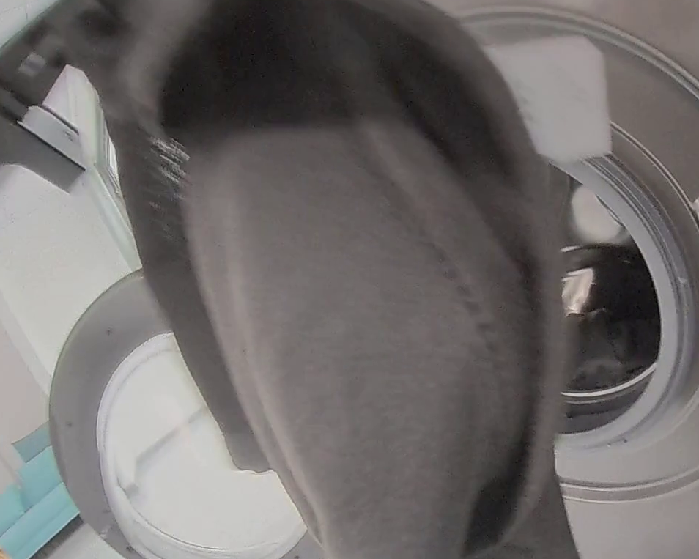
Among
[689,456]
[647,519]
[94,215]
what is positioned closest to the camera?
[689,456]

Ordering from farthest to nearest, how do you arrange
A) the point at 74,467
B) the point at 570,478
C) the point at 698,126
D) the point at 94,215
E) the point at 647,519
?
the point at 94,215 → the point at 74,467 → the point at 570,478 → the point at 647,519 → the point at 698,126

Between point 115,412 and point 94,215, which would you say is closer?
point 115,412

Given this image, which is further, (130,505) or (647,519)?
(130,505)

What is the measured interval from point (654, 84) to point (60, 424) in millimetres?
623

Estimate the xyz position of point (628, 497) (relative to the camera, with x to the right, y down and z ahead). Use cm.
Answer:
(26.7, 19.8, 26.2)

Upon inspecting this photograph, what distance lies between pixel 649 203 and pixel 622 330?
323 millimetres

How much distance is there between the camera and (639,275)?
1.461 ft

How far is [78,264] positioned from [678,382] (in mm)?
4252

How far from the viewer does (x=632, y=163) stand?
189 millimetres

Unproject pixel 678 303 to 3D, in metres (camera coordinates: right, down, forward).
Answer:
(0.203, 0.004, 0.187)

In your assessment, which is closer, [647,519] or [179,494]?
[647,519]

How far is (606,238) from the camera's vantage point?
0.464 meters

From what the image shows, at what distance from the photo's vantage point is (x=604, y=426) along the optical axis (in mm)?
269

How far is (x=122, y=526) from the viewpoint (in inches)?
14.82

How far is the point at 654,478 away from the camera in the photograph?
0.238 m

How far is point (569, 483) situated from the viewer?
0.329 metres

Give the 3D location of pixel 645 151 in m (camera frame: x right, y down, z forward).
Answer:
(0.162, -0.083, 0.180)

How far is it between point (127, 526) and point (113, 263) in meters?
3.761

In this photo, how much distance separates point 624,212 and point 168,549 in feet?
1.904

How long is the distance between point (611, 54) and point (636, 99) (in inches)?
1.09

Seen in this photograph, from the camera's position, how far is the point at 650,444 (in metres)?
0.236

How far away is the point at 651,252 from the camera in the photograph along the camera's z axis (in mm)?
192
